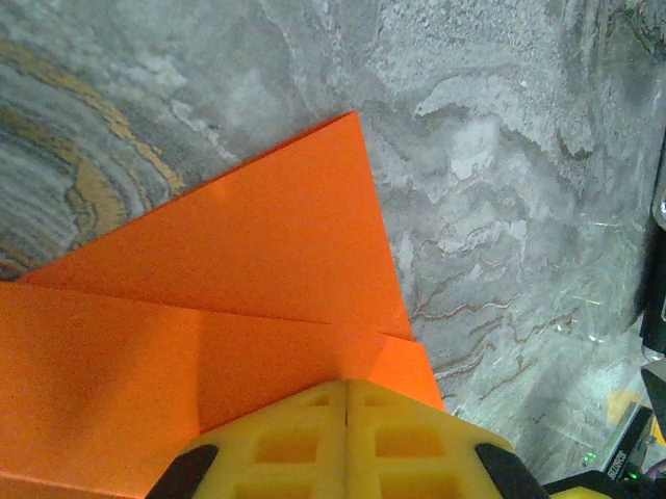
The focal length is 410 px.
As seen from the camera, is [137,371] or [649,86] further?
[649,86]

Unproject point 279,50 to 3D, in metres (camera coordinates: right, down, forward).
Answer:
(-0.010, -0.033, 0.067)

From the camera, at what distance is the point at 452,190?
0.108 metres

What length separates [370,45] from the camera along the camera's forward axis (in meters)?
0.080

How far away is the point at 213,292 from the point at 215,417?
0.077 ft

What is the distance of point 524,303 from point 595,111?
0.085 metres

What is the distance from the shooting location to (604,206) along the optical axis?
0.647 feet

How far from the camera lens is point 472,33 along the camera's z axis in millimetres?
101

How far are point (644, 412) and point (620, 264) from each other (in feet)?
0.842

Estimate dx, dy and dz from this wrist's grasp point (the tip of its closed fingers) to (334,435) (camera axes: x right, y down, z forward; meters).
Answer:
(-0.002, -0.005, -0.027)

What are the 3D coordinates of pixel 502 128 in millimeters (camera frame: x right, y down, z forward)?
(48, -36, 119)

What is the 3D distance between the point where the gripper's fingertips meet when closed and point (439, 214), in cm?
5.3

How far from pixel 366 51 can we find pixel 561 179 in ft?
0.365

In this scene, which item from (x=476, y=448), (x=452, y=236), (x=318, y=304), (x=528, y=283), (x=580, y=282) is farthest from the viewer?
(x=580, y=282)

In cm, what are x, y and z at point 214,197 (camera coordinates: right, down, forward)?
(-1.9, -0.8, 6.4)

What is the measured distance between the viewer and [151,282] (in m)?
0.060

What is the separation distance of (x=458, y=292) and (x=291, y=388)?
61 millimetres

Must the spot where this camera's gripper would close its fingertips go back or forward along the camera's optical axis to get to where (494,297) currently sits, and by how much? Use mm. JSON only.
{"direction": "forward", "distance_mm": 45}

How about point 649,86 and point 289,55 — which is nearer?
point 289,55

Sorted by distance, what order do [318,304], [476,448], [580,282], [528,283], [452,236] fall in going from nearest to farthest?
[476,448] → [318,304] → [452,236] → [528,283] → [580,282]

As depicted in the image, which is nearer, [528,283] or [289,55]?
[289,55]

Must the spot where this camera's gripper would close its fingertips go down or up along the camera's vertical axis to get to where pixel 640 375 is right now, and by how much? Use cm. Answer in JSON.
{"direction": "down", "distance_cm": 7.7}

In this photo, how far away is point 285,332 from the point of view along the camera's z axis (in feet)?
0.256

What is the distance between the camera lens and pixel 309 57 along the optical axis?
0.234 feet

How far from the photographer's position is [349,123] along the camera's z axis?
0.257 ft

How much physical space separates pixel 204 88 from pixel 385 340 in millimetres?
67

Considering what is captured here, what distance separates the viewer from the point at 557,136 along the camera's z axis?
0.479ft
